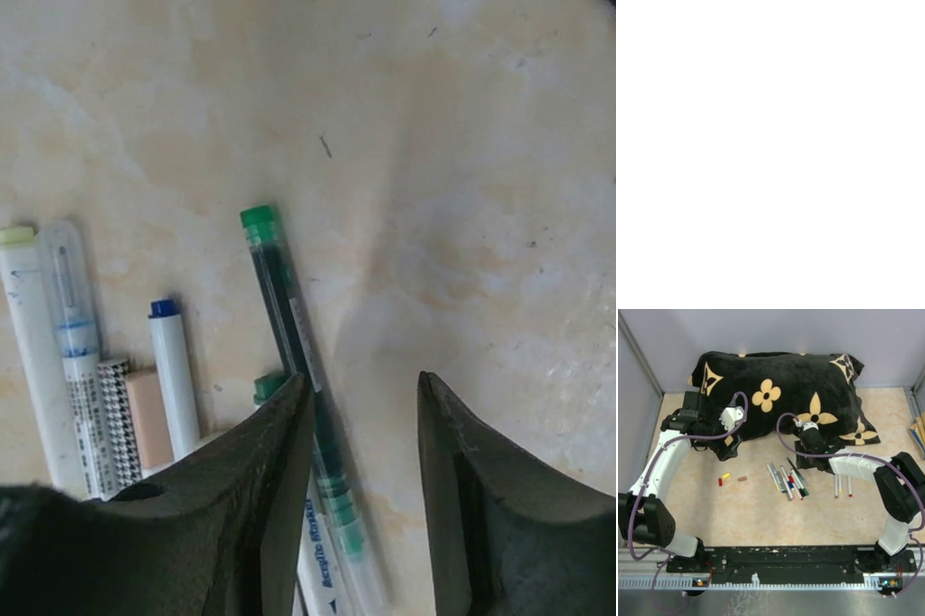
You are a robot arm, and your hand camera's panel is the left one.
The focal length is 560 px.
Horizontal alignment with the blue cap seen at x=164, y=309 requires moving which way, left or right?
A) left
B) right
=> A)
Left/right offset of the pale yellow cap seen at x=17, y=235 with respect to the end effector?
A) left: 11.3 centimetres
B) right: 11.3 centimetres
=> A)
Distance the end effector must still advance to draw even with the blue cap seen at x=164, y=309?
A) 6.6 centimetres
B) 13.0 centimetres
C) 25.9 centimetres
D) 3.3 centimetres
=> D)
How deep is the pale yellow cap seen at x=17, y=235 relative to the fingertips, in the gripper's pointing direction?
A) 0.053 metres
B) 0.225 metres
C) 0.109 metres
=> A)
